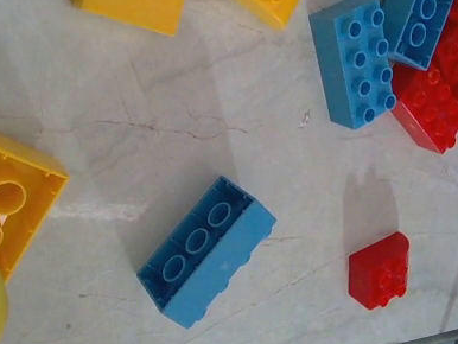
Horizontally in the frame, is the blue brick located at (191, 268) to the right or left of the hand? left
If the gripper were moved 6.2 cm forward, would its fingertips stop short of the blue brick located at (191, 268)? yes
